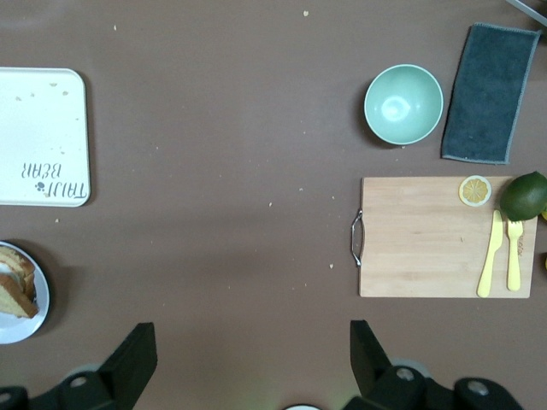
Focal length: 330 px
Q: Tell me how far into the scene point 502,58 sits, measured from the camera. In centimeters, please. Answer in a sentence.
A: The depth of point 502,58 is 58.8 cm.
Q: Estimate the true distance between point 449,253 and point 358,32. In centimeters, please. Answer in a sentence.
A: Between point 449,253 and point 358,32, the distance is 44.9 cm.
Q: how far away is point 316,287 from point 524,177
In centimeters, please. Answer in a sentence.
A: The real-world distance between point 524,177 and point 316,287 is approximately 42.3 cm.
Q: Estimate how far point 367,156 lies from point 236,170 in the physical scene. In centimeters, please. Answer in a sentence.
A: The distance from point 236,170 to point 367,156 is 25.3 cm.
Q: the depth at point 524,177? In centimeters, please. Answer in a sentence.
A: From where the picture was taken, point 524,177 is about 57.2 cm away.
